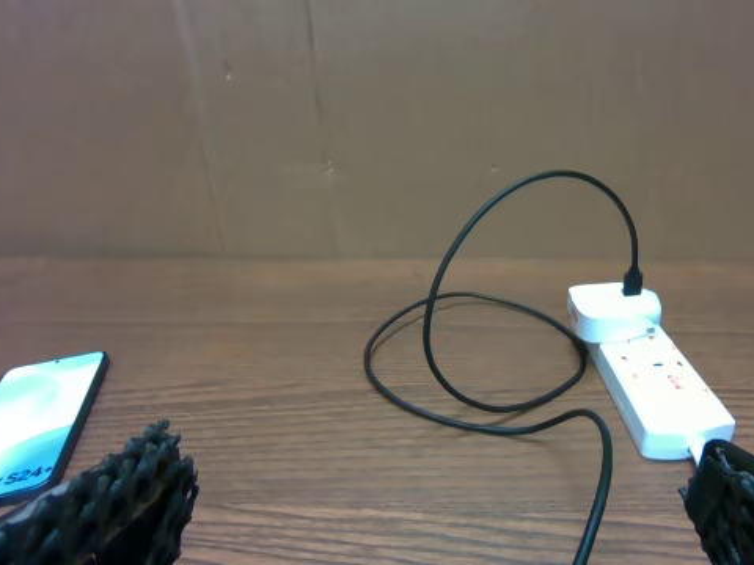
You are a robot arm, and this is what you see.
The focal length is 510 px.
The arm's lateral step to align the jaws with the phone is 298 millimeters to the left.
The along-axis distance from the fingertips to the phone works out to 189 millimeters.
